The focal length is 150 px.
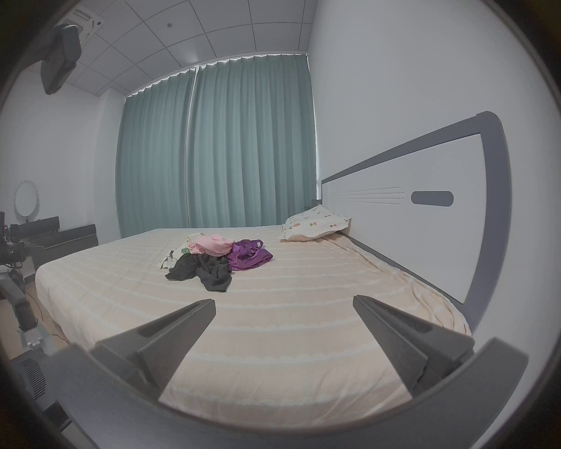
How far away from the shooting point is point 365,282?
0.43 m

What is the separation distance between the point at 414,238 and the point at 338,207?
2.311 feet

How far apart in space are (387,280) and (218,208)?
1919 mm

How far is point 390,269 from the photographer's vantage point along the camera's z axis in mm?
448

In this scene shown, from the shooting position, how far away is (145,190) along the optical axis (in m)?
1.85

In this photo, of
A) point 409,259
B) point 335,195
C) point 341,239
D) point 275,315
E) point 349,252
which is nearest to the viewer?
point 275,315

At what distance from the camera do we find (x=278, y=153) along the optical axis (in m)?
1.78

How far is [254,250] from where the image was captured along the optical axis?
70.0 centimetres

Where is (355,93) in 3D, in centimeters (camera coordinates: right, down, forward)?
(43.8, -76.1, 64.6)

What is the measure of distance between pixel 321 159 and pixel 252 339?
1.66 metres

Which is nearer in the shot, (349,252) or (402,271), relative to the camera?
(402,271)

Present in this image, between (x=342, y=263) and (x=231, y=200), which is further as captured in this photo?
(x=231, y=200)

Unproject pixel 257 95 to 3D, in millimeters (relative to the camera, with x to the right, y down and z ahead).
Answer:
(-303, -1721, 1624)

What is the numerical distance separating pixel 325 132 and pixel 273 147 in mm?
691

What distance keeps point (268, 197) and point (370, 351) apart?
70.93 inches

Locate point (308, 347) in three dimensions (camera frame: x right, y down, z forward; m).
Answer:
(0.052, 0.223, 0.228)

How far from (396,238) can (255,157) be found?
174.3 centimetres

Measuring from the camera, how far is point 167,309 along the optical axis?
0.31m

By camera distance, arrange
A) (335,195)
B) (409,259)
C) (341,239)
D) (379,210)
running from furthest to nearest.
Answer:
(335,195), (341,239), (379,210), (409,259)

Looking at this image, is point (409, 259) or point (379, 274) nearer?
point (409, 259)

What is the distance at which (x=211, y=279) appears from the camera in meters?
0.45

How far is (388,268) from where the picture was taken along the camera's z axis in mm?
460

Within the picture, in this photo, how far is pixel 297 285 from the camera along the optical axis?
1.494 ft
